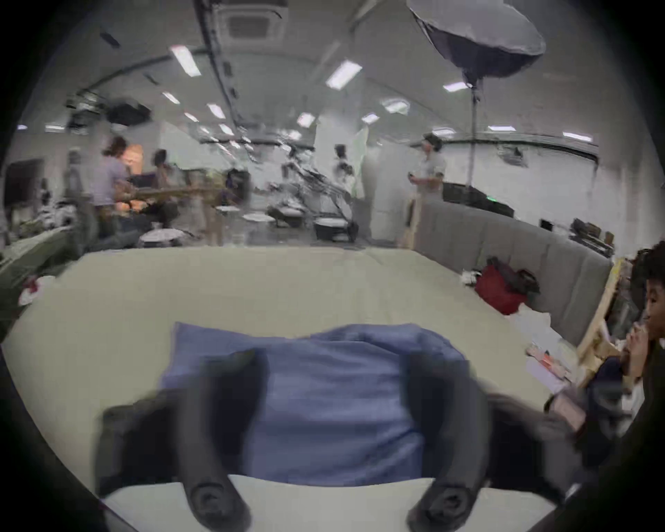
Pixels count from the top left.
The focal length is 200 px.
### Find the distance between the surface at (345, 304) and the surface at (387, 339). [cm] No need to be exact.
19 cm

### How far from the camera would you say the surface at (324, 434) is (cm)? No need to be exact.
19 cm

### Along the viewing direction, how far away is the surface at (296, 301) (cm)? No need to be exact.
50 cm

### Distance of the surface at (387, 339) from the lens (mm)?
350 mm

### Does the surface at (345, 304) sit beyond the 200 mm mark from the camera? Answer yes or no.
yes

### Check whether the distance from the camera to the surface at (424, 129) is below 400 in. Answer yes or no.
yes

